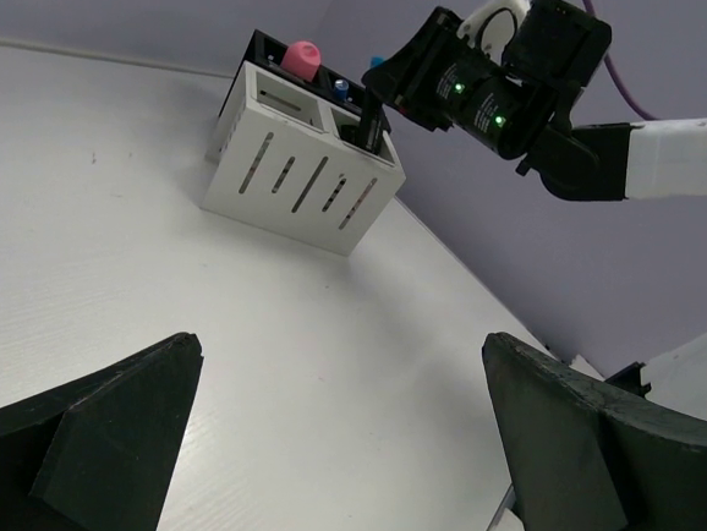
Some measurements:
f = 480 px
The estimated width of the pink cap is 4.0 cm.
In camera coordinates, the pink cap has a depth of 56.1 cm.
